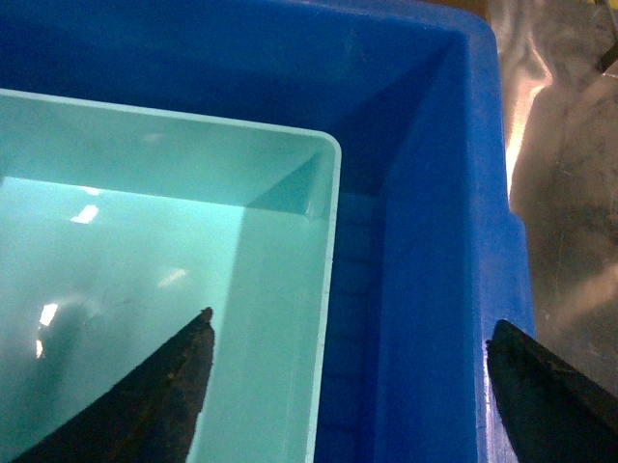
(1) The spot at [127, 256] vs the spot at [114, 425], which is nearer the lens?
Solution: Pretty sure it's the spot at [114, 425].
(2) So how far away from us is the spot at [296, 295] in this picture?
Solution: The depth is 291 mm.
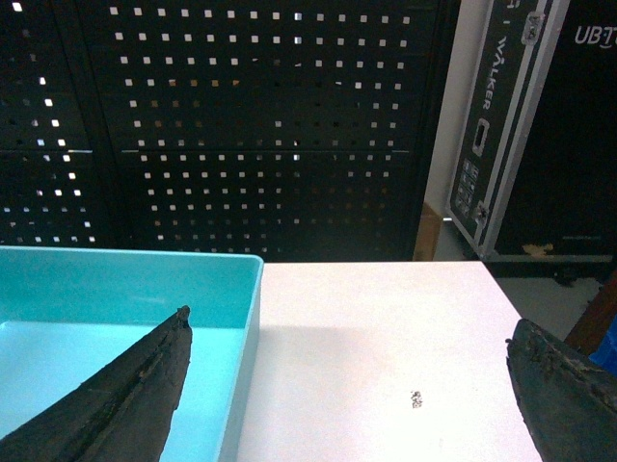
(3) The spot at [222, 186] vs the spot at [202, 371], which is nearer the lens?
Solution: Pretty sure it's the spot at [202, 371].
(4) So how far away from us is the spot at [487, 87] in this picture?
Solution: The depth is 1527 mm.
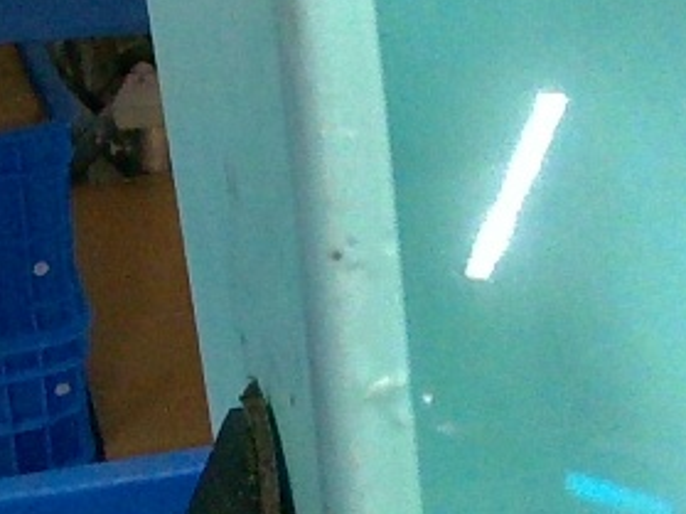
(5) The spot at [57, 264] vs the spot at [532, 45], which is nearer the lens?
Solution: Pretty sure it's the spot at [532, 45].
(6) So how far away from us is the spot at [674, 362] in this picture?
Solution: The depth is 170 mm.
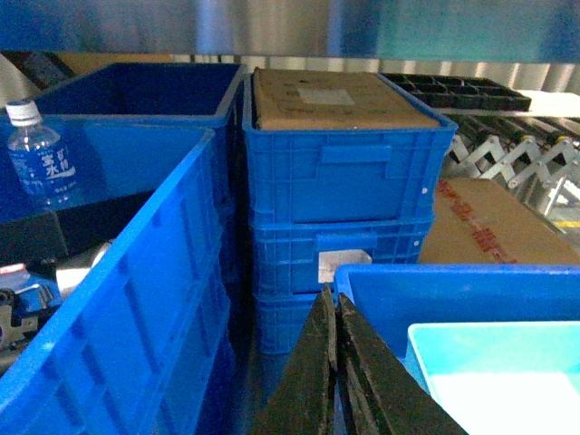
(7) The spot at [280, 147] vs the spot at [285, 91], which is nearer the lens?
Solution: Pretty sure it's the spot at [280, 147].
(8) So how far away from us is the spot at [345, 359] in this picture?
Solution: The depth is 85 mm.
